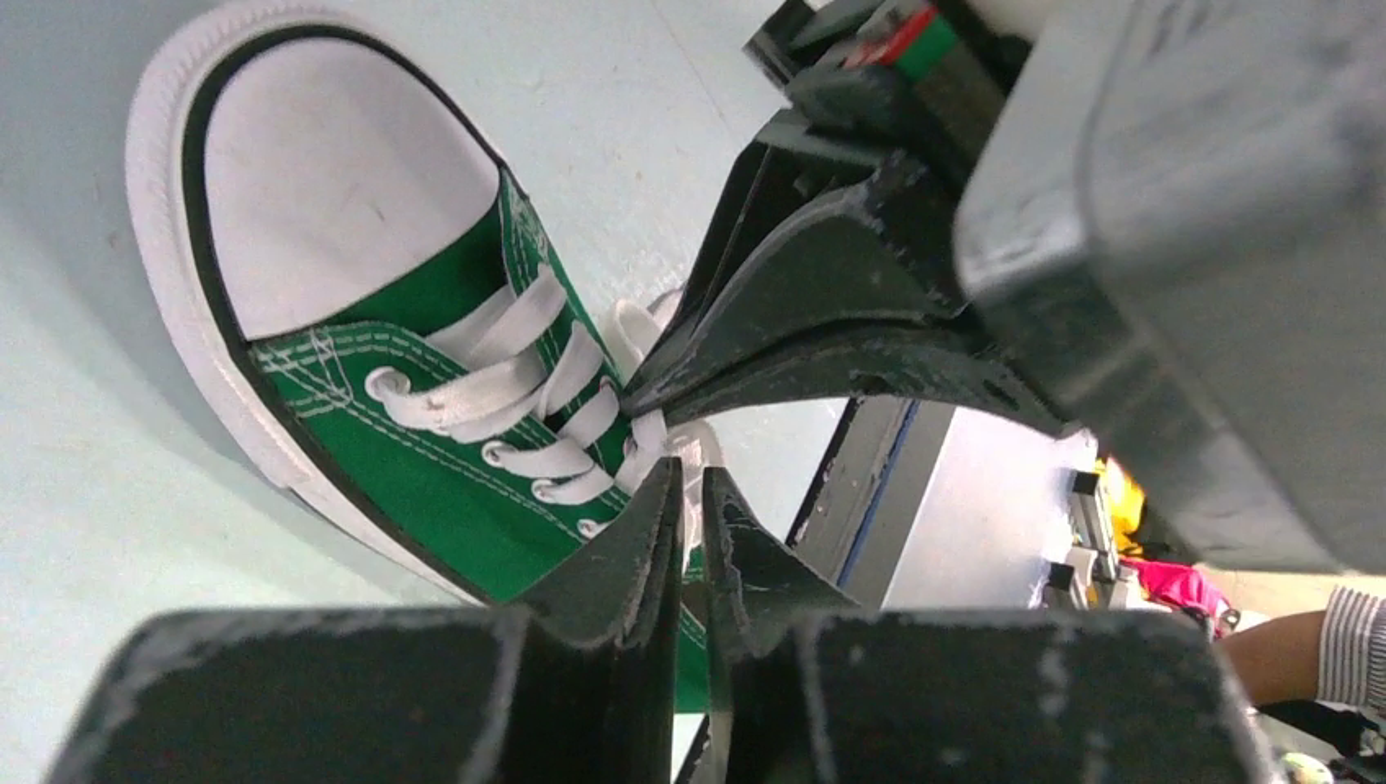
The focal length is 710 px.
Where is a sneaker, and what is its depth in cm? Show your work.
Position in the image: (383, 330)
Opposite edges: (215, 408), (521, 189)
Span in pixels = sqrt((521 - 215)**2 + (408 - 189)**2) = 376 px
Actual span ~ 8.6 cm
Depth = focal length * actual span / span in pixels = 710 * 8.6 / 376 = 16.2 cm
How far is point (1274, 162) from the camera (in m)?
0.041
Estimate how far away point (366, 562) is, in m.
0.201
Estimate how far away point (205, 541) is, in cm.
17.0
